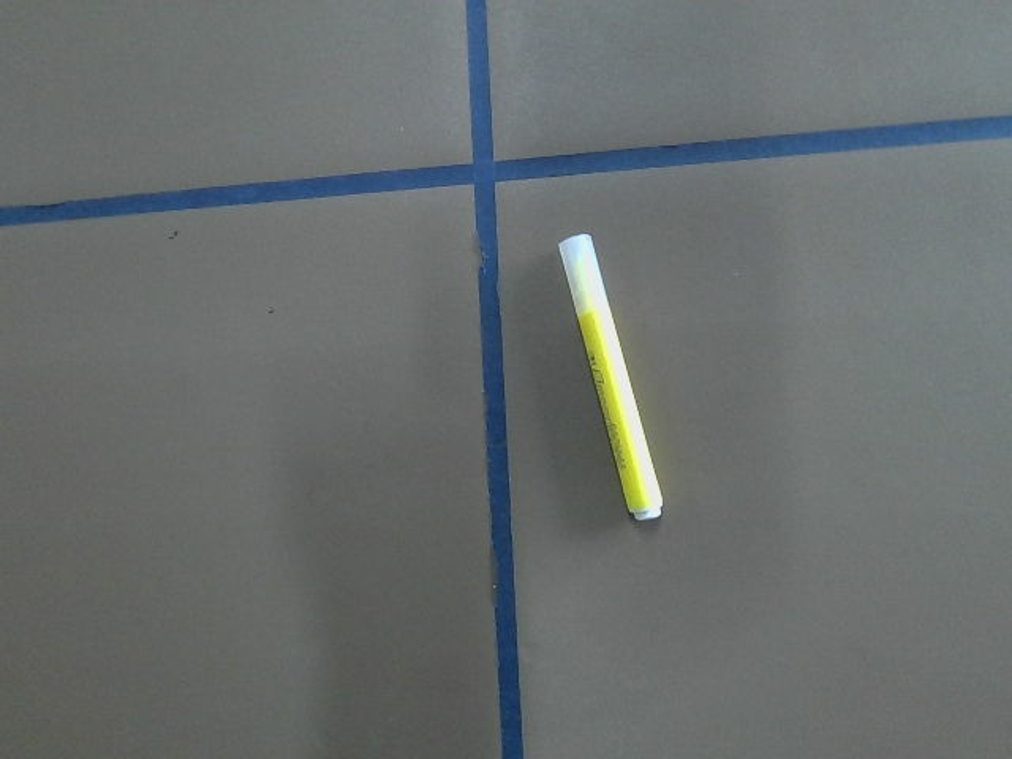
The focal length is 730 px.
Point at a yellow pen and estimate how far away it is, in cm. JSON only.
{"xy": [609, 372], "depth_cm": 33.2}
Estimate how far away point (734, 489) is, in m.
0.336
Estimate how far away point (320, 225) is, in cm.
36.3
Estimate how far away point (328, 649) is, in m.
0.352
